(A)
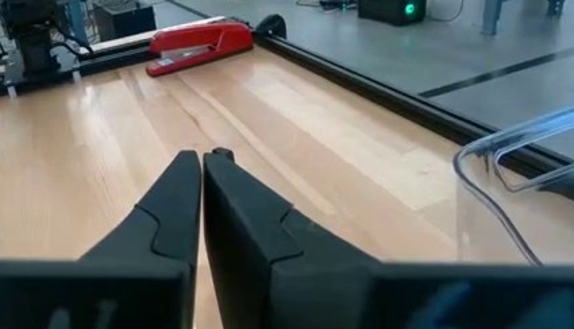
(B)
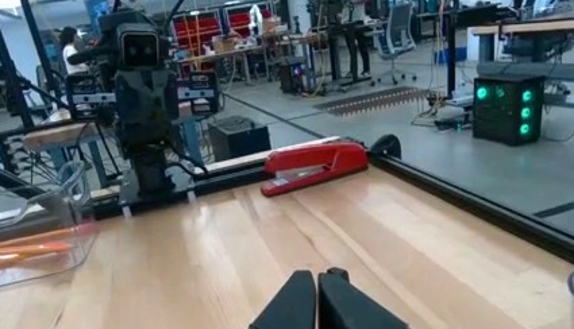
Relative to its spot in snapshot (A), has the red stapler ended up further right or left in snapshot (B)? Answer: right
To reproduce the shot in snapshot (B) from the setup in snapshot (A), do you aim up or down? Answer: up
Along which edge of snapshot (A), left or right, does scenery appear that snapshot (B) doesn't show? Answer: right
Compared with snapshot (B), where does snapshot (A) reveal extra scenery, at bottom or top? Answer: bottom
